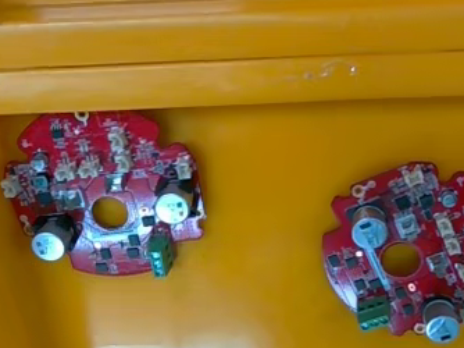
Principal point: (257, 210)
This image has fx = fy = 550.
Write the position of the green connector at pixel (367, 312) relative to the camera as x, y, z, in cm, using the axes x right, y up, z backward.
Answer:
(5.5, -5.1, -27.4)
